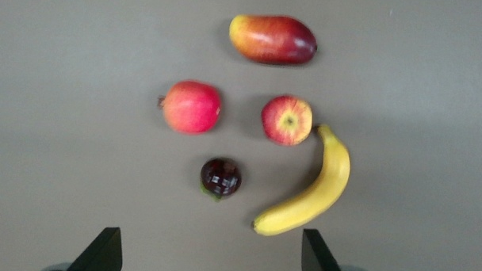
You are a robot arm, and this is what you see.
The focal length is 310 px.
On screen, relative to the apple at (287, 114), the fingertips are lower.
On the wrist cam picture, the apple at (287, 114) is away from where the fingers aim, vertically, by 2.4in up.
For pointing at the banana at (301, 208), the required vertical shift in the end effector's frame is down.
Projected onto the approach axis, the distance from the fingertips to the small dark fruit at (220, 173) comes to 10.6in.
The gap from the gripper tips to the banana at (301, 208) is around 12.3in.
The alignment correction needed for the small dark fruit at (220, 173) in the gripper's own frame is 0.2in to the left and 1.0in down.
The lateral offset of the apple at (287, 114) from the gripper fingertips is 3.3in to the right.
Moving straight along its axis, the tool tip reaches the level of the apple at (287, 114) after 9.8in.
